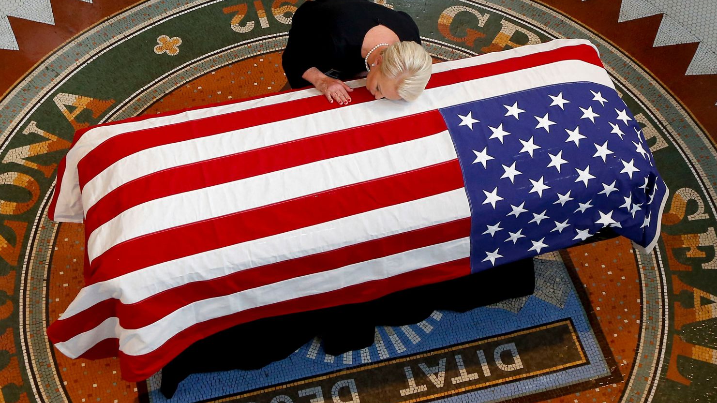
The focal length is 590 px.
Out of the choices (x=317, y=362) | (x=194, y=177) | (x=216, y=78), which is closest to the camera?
(x=194, y=177)

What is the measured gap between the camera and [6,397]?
3.42 meters

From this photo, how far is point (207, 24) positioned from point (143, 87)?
0.70 m

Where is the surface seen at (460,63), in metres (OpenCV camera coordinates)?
(0.56, -0.76, 3.28)

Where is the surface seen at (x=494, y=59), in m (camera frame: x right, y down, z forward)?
(0.75, -0.78, 3.29)

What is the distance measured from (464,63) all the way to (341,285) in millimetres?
1396

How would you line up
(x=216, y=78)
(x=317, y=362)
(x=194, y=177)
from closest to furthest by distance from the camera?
(x=194, y=177) < (x=317, y=362) < (x=216, y=78)

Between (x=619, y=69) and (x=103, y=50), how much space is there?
3.87 metres

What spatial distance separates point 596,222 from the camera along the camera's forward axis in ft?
10.0

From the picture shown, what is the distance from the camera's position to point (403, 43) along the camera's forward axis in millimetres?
2831

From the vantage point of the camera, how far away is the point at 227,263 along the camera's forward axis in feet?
8.69

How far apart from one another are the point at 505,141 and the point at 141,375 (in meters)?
2.07

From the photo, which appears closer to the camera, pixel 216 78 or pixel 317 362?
pixel 317 362

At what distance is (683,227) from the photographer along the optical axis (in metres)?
4.08

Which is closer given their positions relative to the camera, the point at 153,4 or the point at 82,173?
the point at 82,173

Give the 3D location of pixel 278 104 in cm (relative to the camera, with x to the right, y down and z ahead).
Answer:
(-41, -50, 306)

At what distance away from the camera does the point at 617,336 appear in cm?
376

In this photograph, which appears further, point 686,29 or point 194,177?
point 686,29

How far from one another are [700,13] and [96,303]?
4.81m

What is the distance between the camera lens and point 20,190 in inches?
154

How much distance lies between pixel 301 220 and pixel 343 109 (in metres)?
0.65

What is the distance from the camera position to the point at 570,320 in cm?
378

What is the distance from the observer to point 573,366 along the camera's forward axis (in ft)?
12.0
